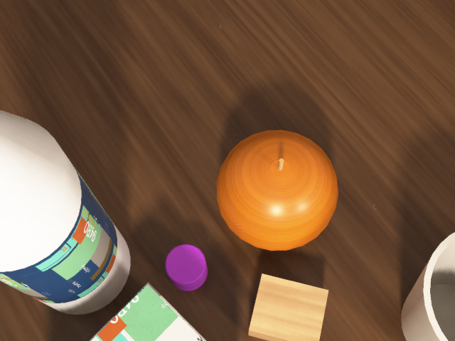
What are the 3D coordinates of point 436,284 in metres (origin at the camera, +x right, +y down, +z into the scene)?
(0.124, 0.068, 0.330)

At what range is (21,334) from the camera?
329 mm

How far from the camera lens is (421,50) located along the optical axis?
400 millimetres

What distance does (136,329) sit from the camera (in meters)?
0.26

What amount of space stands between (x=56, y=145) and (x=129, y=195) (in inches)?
5.63

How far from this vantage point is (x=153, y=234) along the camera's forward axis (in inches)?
13.82

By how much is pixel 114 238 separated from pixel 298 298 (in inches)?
4.18

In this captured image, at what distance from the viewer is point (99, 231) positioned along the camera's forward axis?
26.8 centimetres

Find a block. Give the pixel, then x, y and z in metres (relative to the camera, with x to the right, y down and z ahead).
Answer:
[287,310], at (0.033, 0.077, 0.306)

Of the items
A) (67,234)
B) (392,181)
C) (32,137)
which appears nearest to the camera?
(32,137)

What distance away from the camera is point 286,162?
297mm

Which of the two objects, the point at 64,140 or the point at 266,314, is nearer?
the point at 266,314

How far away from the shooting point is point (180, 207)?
0.36m

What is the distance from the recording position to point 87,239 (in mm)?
254

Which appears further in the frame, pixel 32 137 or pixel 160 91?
pixel 160 91

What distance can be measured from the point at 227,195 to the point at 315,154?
0.175 feet

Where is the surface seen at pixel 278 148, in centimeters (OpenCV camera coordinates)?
(2.8, -1.2, 30.2)

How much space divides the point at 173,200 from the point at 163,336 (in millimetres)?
114
